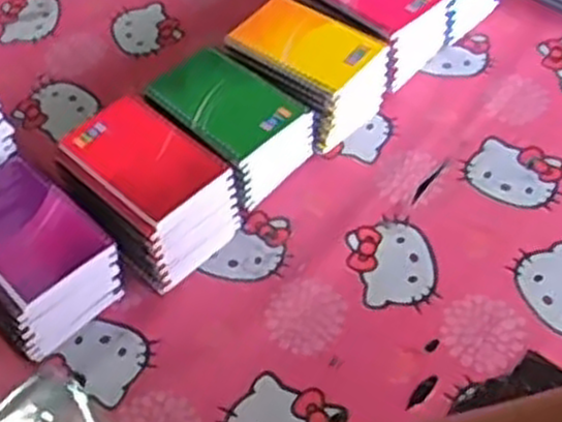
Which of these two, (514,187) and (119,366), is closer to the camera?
(119,366)

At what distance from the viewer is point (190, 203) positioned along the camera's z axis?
68.6 centimetres

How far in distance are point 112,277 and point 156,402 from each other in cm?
10.2

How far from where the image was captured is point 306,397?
2.150ft

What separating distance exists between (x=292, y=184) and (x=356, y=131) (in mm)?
99

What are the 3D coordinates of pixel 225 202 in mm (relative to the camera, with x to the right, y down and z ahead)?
(-48, -8, 718)

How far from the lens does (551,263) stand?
0.730 metres

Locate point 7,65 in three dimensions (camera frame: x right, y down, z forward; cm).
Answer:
(-30.2, -16.0, 89.6)

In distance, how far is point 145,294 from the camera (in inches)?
28.03

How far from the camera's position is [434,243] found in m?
0.741

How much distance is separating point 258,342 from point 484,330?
18.2cm

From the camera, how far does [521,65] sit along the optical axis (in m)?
0.884

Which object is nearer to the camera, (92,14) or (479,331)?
(479,331)

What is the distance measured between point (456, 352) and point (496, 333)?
0.039 m

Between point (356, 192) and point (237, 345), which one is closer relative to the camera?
point (237, 345)

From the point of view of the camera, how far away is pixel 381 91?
2.703 feet

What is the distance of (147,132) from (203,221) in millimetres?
93

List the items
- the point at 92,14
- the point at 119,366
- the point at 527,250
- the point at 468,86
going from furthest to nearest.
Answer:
the point at 92,14, the point at 468,86, the point at 527,250, the point at 119,366

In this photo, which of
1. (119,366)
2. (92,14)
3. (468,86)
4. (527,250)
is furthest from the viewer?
(92,14)

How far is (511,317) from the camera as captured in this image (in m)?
0.697

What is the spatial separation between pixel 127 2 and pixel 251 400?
0.528 m

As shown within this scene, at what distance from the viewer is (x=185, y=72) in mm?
778

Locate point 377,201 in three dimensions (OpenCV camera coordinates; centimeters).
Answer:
(8.8, -1.0, 76.8)
